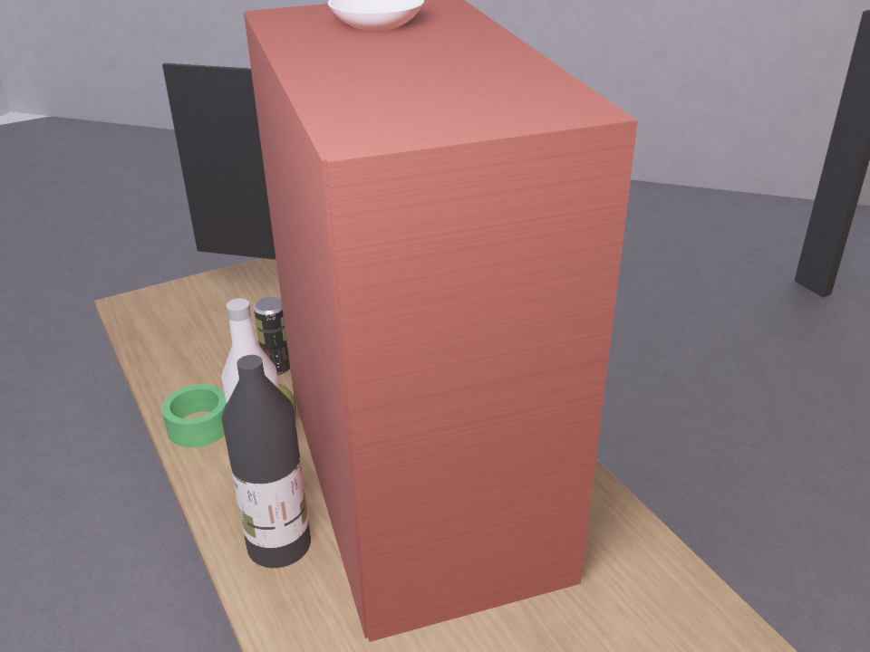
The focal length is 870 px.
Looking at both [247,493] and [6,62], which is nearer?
[247,493]

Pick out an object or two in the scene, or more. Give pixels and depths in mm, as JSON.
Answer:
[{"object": "bottle", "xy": [266, 467], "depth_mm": 1064}]

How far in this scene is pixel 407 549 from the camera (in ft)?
3.271

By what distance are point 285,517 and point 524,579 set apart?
315 mm

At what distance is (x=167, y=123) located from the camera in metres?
4.851

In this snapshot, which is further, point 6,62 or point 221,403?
point 6,62

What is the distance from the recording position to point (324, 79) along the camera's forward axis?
35.11 inches

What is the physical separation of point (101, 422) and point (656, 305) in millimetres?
2010

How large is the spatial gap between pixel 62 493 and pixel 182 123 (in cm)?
148.5

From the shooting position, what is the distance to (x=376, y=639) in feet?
3.505

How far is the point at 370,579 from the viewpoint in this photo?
100.5 cm

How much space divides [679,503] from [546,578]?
144.8 cm

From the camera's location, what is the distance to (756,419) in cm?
273.4

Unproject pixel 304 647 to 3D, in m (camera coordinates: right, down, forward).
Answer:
(-0.160, 0.394, 1.061)

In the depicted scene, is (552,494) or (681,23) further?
(681,23)

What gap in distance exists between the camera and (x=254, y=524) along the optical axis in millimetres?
1122

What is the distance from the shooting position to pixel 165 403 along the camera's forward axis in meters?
1.382

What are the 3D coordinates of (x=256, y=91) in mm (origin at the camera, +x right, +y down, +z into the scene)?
(-233, -307, 1138)
